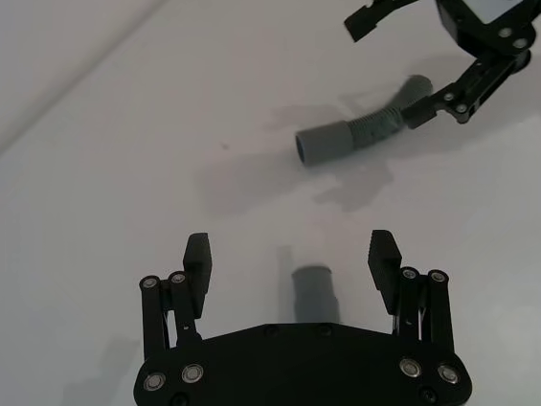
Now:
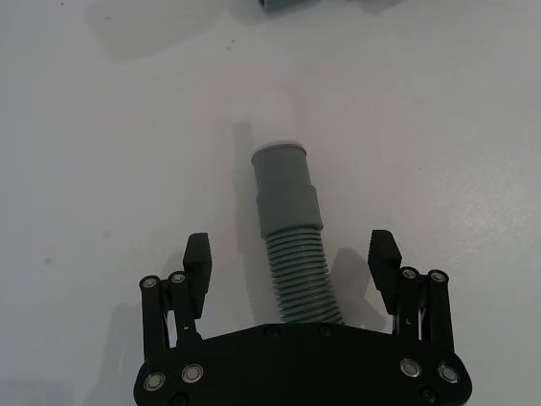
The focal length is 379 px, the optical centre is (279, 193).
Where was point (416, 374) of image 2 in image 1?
on the gripper
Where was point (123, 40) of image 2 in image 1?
[211, 196]
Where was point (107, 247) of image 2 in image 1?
hidden
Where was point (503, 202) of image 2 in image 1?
[523, 350]
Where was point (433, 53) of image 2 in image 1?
[456, 211]
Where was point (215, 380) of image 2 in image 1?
on the gripper
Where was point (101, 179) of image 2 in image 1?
hidden
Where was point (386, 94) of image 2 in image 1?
[416, 247]
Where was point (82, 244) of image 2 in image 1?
hidden
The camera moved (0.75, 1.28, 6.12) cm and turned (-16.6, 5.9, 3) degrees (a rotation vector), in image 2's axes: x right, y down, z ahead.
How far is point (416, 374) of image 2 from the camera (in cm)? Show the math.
Same point in image 1: it moves with the camera, so can't triangulate
Depth ≈ 10.0 cm
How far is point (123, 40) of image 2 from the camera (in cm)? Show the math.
Same point in image 1: (211, 196)
Lens distortion: small
Corrected for the turn = (211, 196) rotated by (16.6, -5.9, -3) degrees = (163, 87)
Disparity in y = 87 - 40 = 47 px
Pixels from centre = 87 - 193 = -106 px
Depth = (focal length * move down - pixels from centre * move ahead) / disparity = (379 * 1.28 - (-106) * 6.12) / 47 = (485.12 - (-648.72)) / 47 = 1133.84 / 47 = 24.1 cm
